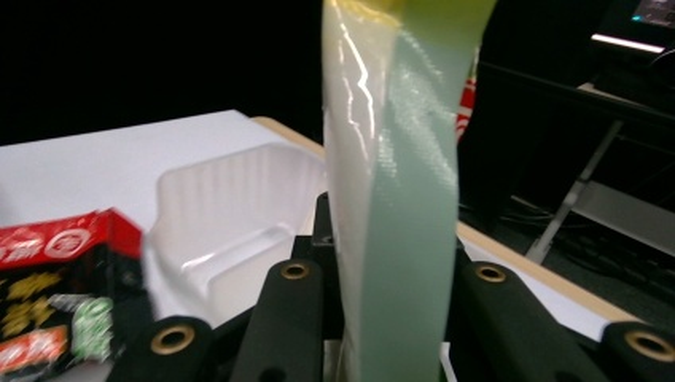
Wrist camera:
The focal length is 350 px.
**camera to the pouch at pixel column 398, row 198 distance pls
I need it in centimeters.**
5.8 cm

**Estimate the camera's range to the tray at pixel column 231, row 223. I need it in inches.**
12.3 in

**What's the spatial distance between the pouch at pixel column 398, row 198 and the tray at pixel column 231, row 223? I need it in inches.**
10.9 in

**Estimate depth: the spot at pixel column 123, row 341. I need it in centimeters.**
21.0 cm

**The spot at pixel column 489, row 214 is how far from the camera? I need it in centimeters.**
145.5 cm

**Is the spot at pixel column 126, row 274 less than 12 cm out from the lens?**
no

